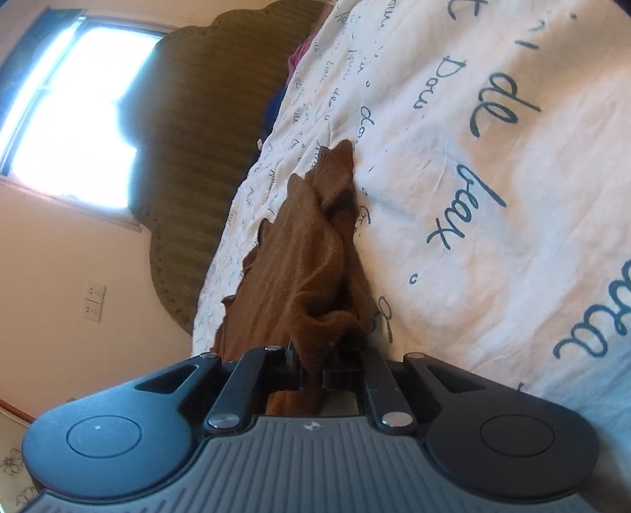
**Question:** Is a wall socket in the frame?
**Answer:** Yes

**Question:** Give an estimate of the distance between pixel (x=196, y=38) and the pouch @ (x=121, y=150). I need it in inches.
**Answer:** Not in the image

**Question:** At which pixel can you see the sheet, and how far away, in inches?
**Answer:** (x=493, y=158), 2.8 inches

